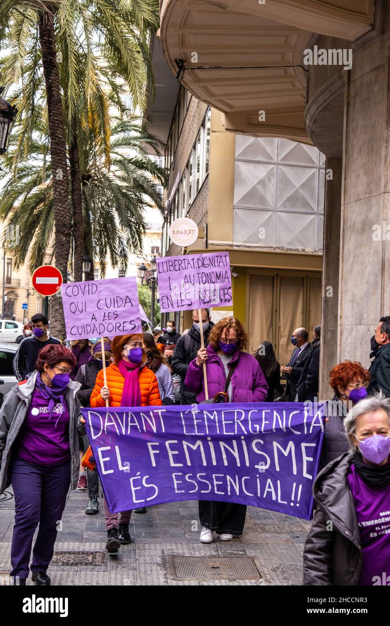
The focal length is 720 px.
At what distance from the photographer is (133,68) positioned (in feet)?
47.7

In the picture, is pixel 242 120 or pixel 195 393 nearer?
pixel 195 393

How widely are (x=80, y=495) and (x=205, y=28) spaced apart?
599 cm

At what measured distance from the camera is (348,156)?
26.8 feet

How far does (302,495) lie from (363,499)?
2617mm

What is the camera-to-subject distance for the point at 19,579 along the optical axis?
4.86 meters

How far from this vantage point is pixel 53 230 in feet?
90.8

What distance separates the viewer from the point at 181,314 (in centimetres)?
2723

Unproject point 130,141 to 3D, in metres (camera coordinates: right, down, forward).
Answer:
(-2.75, -7.28, 30.50)

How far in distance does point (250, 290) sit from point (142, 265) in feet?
57.3

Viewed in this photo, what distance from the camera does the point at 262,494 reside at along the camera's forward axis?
571 cm

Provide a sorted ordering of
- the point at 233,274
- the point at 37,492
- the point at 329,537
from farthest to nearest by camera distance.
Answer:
the point at 233,274, the point at 37,492, the point at 329,537

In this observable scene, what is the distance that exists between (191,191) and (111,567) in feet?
68.4

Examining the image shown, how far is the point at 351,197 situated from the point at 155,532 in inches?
165

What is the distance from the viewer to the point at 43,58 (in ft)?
48.7

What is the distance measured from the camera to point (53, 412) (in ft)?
16.9

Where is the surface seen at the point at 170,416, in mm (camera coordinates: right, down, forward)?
(-196, 845, 5844)

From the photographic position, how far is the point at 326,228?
11109 mm

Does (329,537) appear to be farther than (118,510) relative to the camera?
No

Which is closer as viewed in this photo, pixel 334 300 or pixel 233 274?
pixel 334 300

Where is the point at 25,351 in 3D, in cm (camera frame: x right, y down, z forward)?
(-223, 50, 946)

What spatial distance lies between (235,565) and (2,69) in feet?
42.4

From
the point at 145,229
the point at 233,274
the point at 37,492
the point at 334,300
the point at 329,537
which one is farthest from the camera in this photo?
the point at 145,229
